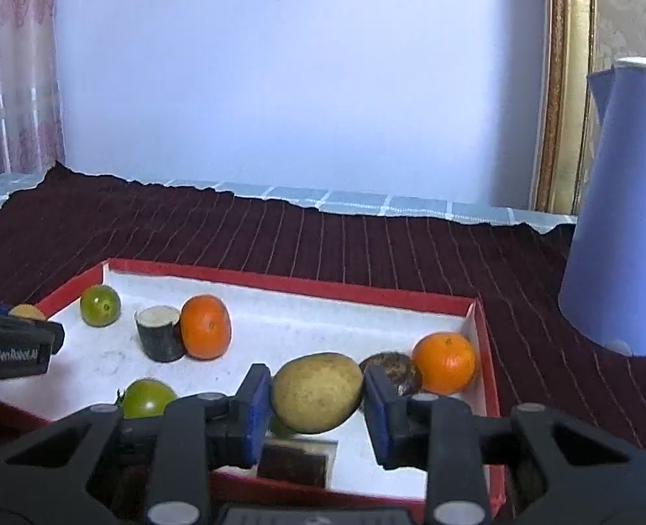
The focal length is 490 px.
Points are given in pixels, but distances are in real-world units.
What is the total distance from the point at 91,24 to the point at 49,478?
50.97 inches

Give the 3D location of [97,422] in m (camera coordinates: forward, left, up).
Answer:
(0.079, 0.041, -0.030)

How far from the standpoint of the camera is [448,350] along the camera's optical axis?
287 mm

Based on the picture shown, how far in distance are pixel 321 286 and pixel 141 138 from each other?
3.026 feet

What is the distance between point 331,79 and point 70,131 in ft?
2.53

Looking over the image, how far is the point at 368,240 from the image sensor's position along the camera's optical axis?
539mm

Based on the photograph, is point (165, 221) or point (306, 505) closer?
point (306, 505)

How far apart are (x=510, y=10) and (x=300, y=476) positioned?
82.7 centimetres

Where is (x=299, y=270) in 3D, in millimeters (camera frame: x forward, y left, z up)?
(466, 23, -8)

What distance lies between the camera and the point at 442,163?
88.8 cm

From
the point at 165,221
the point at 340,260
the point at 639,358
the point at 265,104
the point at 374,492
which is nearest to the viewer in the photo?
the point at 374,492

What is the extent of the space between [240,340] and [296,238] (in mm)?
205

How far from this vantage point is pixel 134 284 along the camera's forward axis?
396mm

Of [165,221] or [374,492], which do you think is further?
[165,221]

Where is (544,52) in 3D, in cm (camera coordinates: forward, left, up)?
(67.3, -35.8, 33.6)

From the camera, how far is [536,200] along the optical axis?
2.398 ft

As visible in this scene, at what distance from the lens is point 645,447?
236 millimetres

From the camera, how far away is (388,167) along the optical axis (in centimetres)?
92.8

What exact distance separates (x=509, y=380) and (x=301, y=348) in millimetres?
148

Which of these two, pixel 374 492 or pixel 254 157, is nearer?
pixel 374 492

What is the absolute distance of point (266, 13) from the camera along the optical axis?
0.89m

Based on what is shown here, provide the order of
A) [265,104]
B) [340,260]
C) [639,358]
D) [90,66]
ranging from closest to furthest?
[639,358]
[340,260]
[265,104]
[90,66]

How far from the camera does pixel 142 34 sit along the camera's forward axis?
1001mm
